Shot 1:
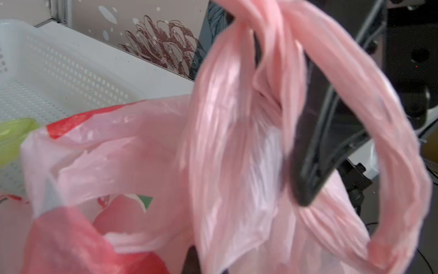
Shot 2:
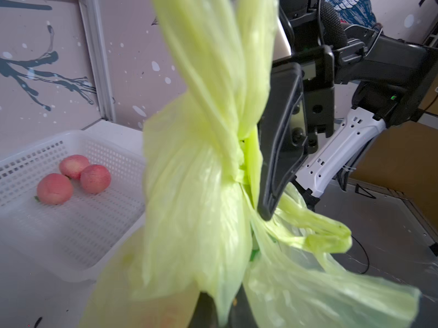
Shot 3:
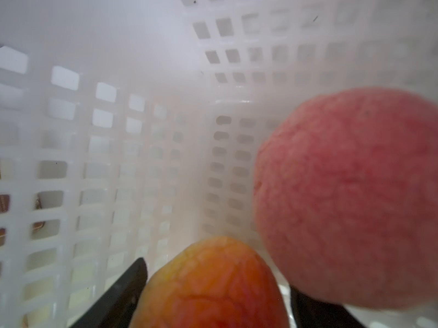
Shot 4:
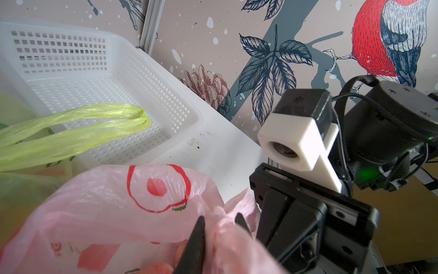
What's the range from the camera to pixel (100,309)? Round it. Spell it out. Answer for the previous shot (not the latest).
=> six centimetres
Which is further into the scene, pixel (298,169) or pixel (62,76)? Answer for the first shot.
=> pixel (62,76)
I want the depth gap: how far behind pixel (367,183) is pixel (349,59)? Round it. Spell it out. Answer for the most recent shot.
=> thirty-three centimetres
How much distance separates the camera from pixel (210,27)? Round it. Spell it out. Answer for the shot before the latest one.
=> seven centimetres
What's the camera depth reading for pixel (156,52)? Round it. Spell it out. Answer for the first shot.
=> eighty centimetres
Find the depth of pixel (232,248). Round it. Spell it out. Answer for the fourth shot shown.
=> seven centimetres
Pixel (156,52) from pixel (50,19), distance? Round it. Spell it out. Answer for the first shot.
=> thirty-four centimetres
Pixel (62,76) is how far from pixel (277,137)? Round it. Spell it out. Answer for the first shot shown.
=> fifty-three centimetres
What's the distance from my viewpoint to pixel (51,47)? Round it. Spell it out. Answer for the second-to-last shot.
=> six centimetres
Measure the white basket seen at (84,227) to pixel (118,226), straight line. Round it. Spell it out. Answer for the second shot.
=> seven centimetres
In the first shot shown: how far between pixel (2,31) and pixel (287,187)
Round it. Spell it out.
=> sixty-two centimetres
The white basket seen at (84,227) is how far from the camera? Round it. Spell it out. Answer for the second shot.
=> forty-two centimetres
